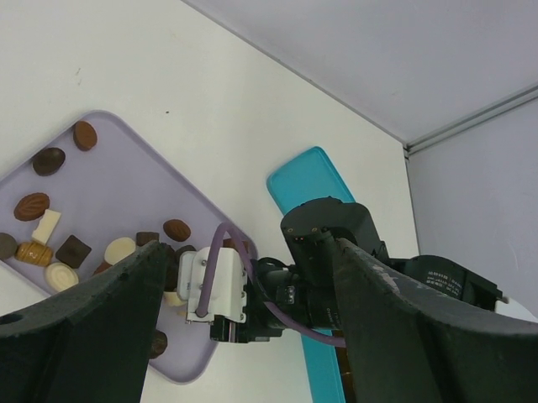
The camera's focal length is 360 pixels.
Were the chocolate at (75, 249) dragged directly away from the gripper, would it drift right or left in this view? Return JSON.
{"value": "left"}
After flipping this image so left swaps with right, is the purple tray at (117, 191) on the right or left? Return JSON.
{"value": "right"}
